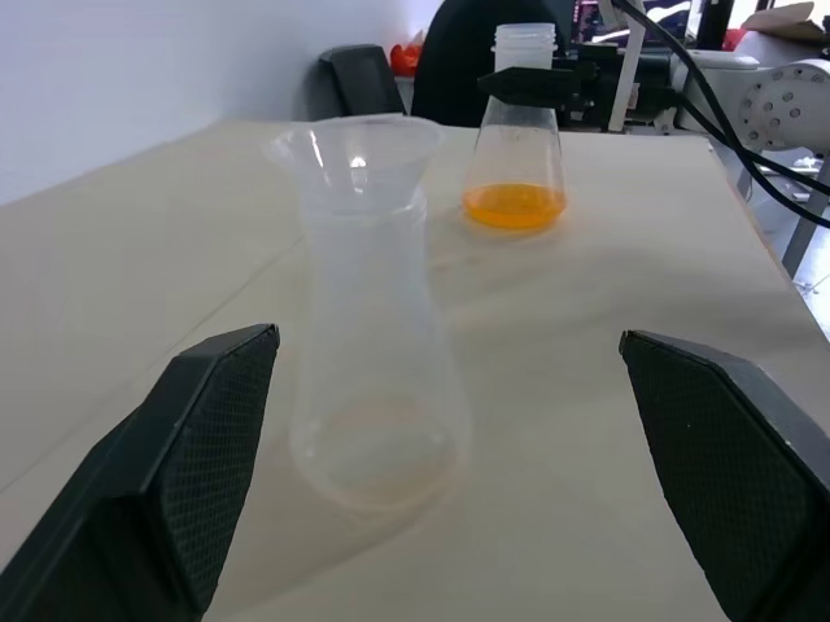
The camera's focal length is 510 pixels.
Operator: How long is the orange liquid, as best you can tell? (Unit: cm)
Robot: 8.5 cm
